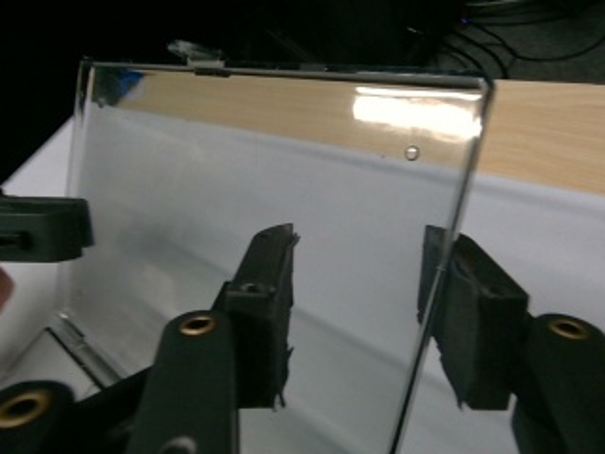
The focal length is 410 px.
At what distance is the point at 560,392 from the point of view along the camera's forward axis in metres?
0.056

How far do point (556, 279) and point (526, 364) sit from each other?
0.374 feet

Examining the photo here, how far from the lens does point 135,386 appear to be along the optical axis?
70 millimetres

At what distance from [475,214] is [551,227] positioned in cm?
3.3

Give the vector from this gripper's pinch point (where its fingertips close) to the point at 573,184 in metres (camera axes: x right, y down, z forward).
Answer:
(0.127, -0.028, 0.093)

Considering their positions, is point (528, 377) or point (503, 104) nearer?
point (528, 377)

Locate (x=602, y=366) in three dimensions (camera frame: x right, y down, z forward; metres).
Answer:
(0.044, 0.021, 0.059)

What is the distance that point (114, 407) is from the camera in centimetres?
6.7

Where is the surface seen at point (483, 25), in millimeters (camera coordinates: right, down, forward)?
(596, -664, 1326)

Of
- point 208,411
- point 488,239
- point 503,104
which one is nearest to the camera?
point 208,411

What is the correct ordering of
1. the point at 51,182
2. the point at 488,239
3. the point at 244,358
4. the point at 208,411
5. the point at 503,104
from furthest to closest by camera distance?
1. the point at 51,182
2. the point at 503,104
3. the point at 488,239
4. the point at 244,358
5. the point at 208,411

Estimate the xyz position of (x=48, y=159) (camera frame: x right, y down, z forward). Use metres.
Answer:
(-0.274, -0.073, 0.451)

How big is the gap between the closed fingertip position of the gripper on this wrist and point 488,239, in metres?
0.102

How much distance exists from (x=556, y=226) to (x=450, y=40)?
54.60 inches

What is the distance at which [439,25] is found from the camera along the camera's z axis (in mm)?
1287

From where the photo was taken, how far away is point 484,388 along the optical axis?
7.5 centimetres

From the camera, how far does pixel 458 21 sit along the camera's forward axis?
1.343 m

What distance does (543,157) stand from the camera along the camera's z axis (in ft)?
0.728

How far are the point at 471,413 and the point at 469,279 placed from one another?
0.096m

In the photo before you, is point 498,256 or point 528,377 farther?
point 498,256

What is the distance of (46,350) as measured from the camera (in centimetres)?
20.4

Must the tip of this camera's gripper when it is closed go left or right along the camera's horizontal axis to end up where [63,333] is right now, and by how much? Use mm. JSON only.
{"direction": "left", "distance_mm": 126}

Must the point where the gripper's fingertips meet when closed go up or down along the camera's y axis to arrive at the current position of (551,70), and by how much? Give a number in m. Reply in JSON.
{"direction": "up", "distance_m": 0.440}

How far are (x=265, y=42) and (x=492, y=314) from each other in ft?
4.510

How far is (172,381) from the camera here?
57 mm

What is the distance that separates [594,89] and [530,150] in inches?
2.23

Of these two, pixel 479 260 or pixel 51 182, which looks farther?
pixel 51 182
